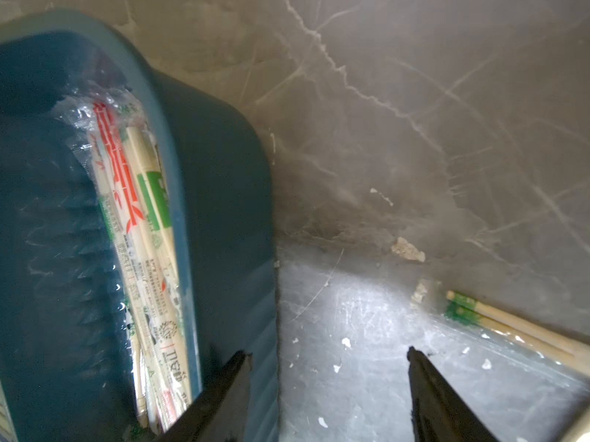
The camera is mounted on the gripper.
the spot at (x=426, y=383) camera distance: 3 inches
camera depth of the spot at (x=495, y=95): 3 inches
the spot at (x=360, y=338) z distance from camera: 5 inches
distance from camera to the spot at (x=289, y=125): 5 inches
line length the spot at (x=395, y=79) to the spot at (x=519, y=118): 2 inches
